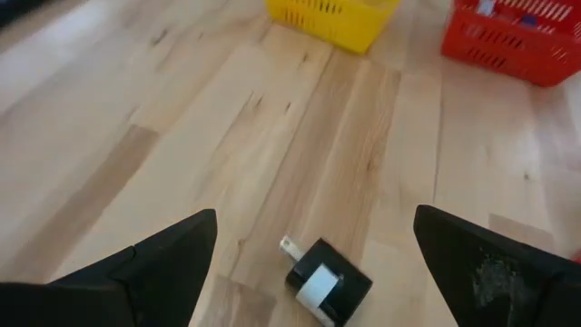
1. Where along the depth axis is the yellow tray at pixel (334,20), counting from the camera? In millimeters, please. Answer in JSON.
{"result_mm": 310}
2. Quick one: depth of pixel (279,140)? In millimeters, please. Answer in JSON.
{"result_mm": 248}
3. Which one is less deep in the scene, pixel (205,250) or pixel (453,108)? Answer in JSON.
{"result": "pixel (205,250)"}
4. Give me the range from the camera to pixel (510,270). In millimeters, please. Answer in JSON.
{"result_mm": 66}
